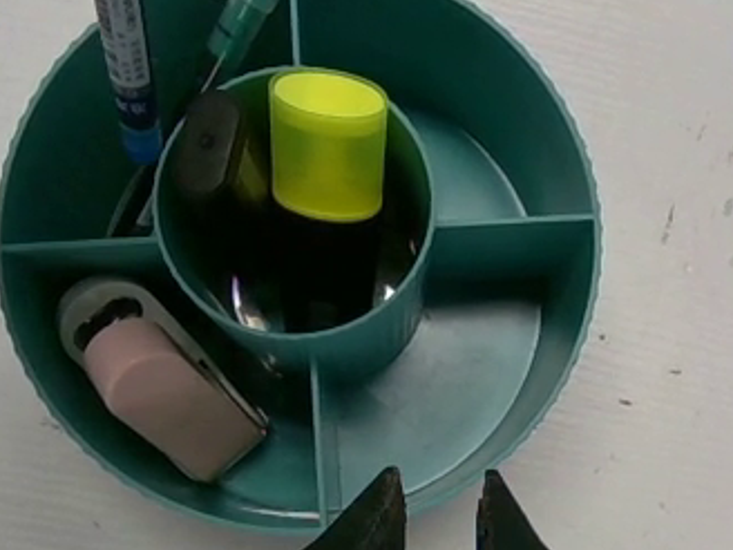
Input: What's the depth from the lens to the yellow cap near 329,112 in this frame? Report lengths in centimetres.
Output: 18.6 centimetres.
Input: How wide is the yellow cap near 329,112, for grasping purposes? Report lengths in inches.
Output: 1.0 inches.
